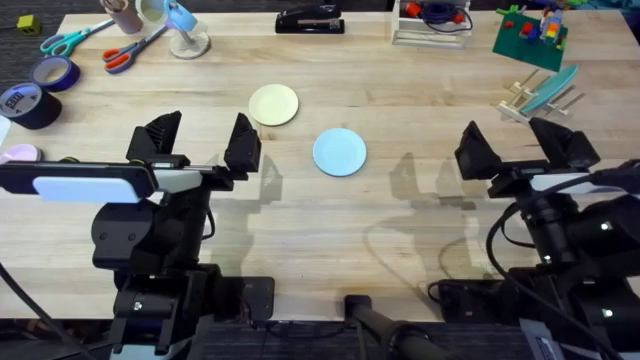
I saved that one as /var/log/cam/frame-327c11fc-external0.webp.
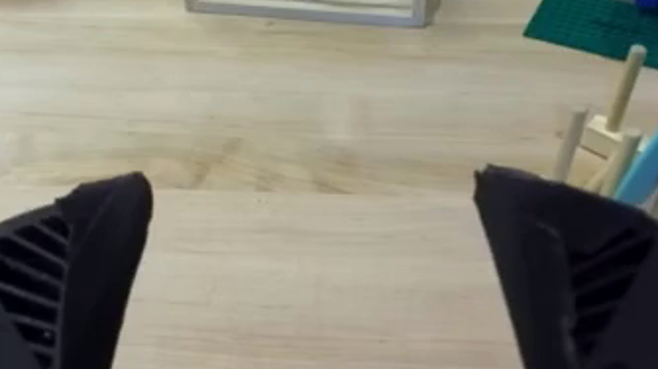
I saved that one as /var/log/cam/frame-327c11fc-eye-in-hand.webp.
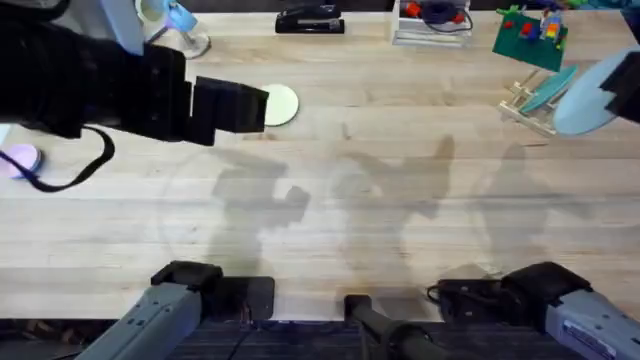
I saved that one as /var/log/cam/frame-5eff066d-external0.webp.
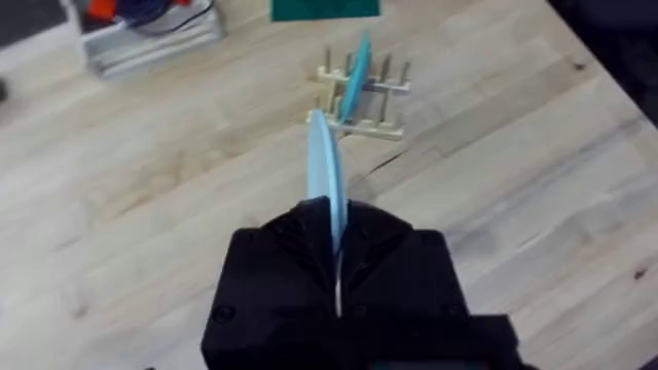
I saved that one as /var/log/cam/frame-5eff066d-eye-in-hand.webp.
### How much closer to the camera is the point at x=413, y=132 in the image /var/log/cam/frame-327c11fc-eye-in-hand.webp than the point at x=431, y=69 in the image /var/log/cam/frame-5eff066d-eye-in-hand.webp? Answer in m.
0.09 meters

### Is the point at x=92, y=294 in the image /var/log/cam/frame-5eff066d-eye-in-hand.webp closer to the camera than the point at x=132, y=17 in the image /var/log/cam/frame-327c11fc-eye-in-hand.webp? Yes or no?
yes

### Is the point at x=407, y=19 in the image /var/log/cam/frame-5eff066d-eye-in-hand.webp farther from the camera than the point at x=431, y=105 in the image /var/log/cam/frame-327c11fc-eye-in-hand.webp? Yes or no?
yes

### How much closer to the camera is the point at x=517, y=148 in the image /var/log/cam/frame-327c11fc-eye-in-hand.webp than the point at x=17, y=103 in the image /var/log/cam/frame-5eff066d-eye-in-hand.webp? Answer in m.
0.08 meters

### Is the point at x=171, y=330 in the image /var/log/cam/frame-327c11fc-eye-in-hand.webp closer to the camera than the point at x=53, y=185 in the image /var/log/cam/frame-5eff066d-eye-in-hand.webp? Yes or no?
yes

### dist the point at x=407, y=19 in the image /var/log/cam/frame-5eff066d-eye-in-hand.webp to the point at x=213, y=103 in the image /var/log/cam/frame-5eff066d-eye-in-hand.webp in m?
0.31 meters

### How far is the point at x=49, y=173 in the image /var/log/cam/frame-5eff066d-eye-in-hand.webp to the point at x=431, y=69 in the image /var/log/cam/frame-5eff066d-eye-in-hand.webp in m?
0.53 meters

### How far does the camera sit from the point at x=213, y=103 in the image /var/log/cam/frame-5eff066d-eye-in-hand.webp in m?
0.51 meters

